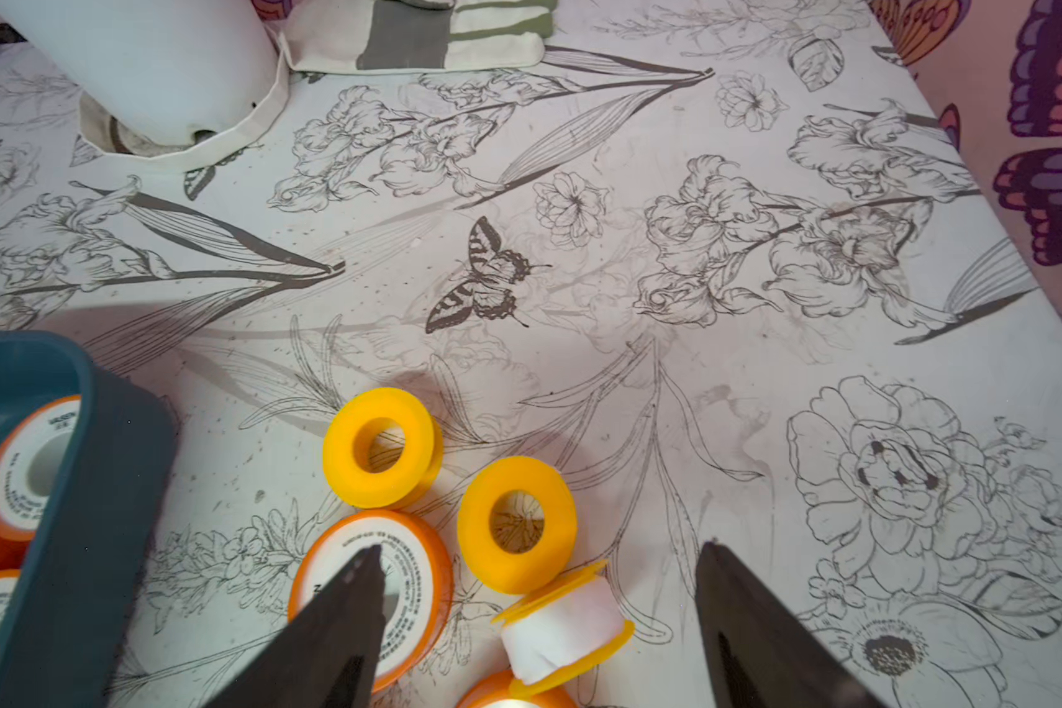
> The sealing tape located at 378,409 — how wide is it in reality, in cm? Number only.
6.1
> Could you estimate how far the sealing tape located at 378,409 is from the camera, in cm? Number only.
22.8
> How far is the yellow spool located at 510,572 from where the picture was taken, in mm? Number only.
195
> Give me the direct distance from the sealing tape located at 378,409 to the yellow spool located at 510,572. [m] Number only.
0.104
